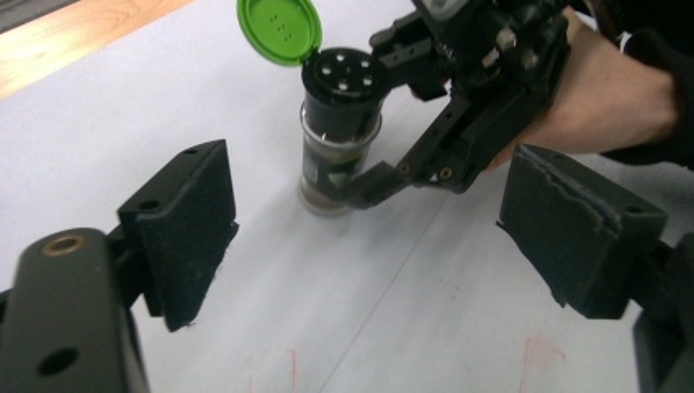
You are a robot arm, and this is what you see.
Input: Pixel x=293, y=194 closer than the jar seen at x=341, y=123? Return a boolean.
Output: False
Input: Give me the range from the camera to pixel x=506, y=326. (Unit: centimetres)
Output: 21.7 centimetres
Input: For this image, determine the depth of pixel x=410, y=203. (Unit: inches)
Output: 10.0 inches
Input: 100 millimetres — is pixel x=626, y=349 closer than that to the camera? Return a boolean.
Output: False
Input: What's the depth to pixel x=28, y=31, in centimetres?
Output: 31.3 centimetres
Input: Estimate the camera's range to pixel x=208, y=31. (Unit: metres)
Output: 0.317 metres
